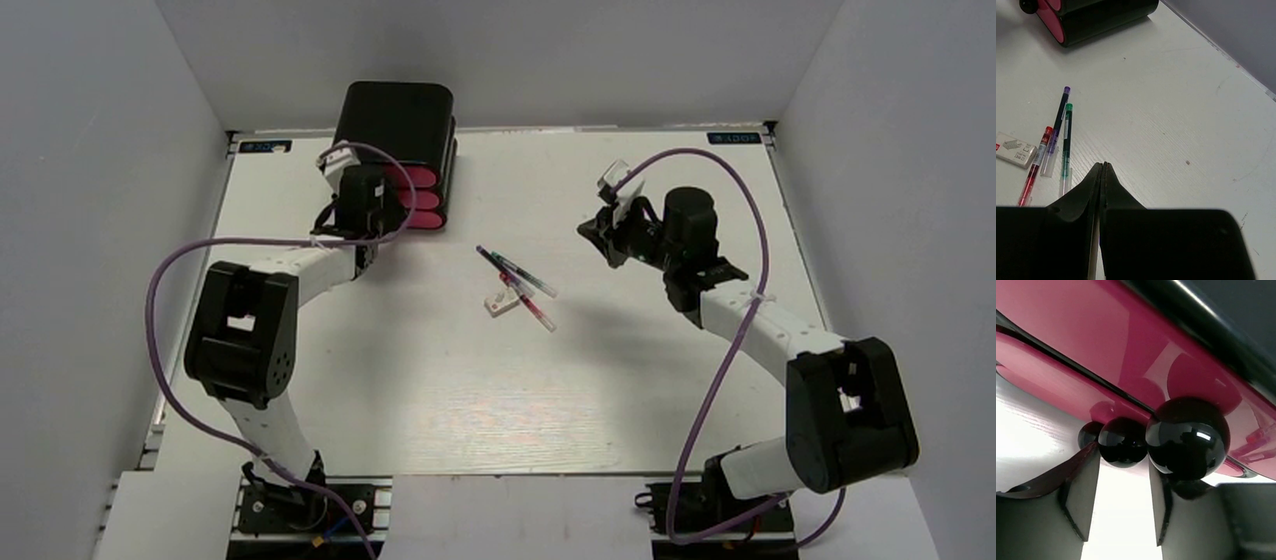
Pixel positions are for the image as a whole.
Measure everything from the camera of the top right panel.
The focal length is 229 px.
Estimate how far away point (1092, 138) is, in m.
0.332
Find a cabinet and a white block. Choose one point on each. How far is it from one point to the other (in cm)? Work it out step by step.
Cabinet: pixel (1101, 14), depth ≈ 36.4 cm
White block: pixel (1012, 150), depth ≈ 29.4 cm
Gap across the image ≈ 24.3 cm
Depth gap = 36.4 - 29.4 = 7.0 cm
Straight-line distance = sqrt(gap across the image^2 + depth gap^2) = sqrt(24.3^2 + 7.0^2) = 25.3 cm
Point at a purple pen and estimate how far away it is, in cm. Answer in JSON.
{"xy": [1055, 132], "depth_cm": 32.2}
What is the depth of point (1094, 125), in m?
0.341
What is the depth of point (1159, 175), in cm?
32.2
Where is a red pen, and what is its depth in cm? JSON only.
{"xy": [1034, 166], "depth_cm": 29.7}
